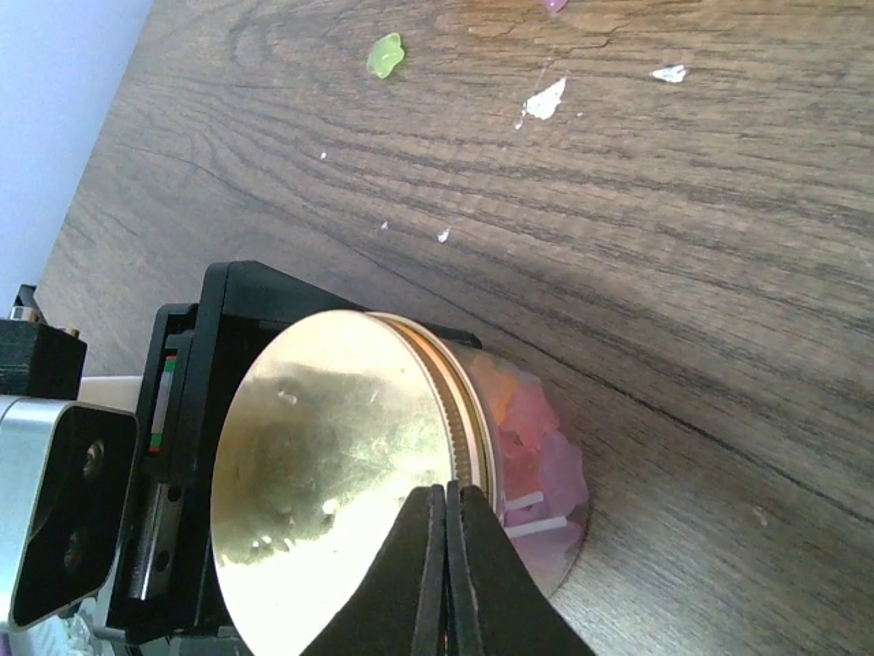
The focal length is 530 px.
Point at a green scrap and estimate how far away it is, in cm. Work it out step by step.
Pixel: (385, 56)
Endpoints: (370, 72), (400, 37)
Size in pixels = sqrt((400 - 370)^2 + (72 - 37)^2) = 46 px
Real size ≈ 2.1 cm
Depth = focal length * real size / size in pixels = 530 * 2.1 / 46 = 24.2 cm
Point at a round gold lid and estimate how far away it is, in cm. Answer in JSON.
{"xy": [343, 479], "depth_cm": 13.7}
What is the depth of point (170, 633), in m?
0.16
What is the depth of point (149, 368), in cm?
17.4
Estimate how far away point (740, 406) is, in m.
0.13
